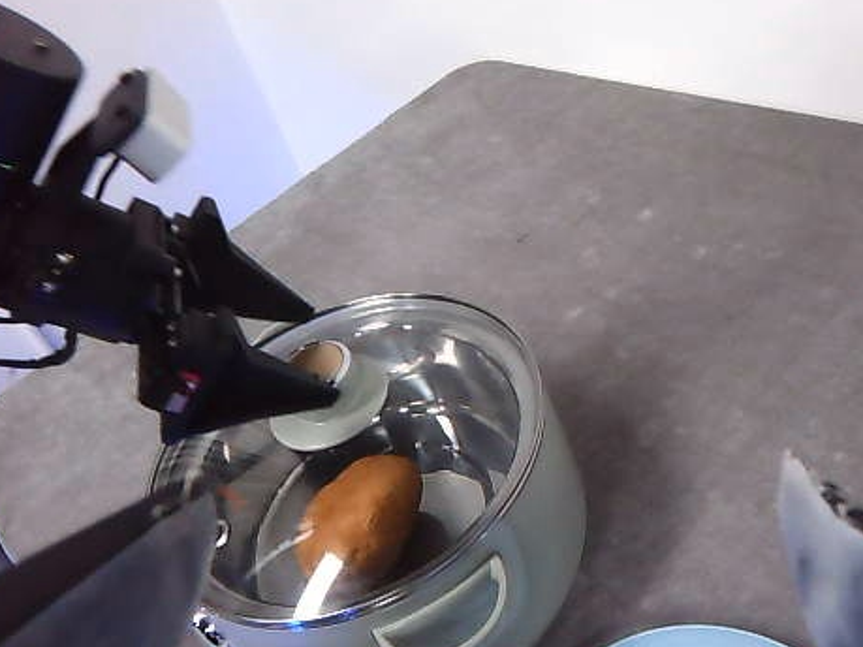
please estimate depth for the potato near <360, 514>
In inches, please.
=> 19.4 inches, roughly.
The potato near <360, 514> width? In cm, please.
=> I'd estimate 6.4 centimeters.
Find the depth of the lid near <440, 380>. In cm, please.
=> I'd say 58.0 centimeters.
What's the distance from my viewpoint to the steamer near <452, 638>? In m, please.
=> Close to 0.435 meters.
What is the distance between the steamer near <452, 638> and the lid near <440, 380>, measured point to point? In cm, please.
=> About 19.1 centimeters.
